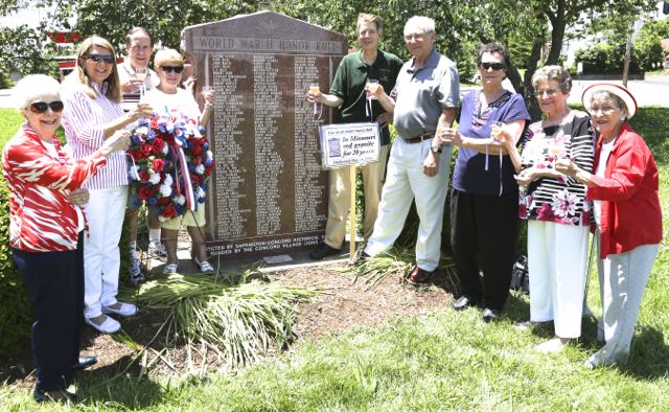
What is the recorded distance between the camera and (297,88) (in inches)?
231

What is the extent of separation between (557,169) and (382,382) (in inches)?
66.8

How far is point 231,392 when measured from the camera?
12.0ft

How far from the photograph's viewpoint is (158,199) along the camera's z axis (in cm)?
477

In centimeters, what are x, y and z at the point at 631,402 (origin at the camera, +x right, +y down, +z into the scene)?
(177, 117, 362)

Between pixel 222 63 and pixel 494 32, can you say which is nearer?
pixel 222 63

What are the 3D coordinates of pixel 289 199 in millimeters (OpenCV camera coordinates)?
(-453, -68, 6074)

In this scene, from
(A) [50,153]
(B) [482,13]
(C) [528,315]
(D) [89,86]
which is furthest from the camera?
(B) [482,13]

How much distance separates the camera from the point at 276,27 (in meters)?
5.66

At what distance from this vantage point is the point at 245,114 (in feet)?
18.5

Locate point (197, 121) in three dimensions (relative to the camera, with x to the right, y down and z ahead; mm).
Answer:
(-1138, -696, 5043)

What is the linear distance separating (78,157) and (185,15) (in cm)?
625

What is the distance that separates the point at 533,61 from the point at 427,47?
1149cm

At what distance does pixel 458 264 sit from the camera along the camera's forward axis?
4895mm

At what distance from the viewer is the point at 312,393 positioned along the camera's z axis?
359 cm

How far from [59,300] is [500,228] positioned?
9.83 ft

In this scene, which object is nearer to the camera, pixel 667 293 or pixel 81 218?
pixel 81 218

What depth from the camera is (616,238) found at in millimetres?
3770

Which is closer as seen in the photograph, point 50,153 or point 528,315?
point 50,153

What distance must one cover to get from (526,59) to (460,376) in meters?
39.2

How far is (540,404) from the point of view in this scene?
3586 mm

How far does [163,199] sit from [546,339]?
3.08 m

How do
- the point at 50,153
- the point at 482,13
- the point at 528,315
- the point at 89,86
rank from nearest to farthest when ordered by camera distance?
the point at 50,153
the point at 89,86
the point at 528,315
the point at 482,13
